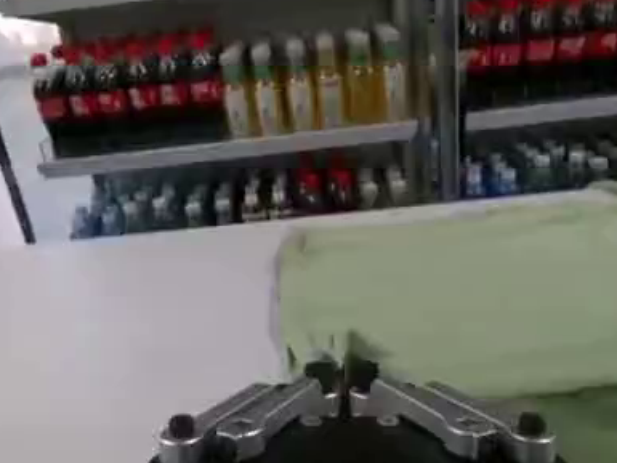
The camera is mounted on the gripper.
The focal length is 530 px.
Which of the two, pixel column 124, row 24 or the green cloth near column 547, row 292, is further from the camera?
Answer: pixel column 124, row 24
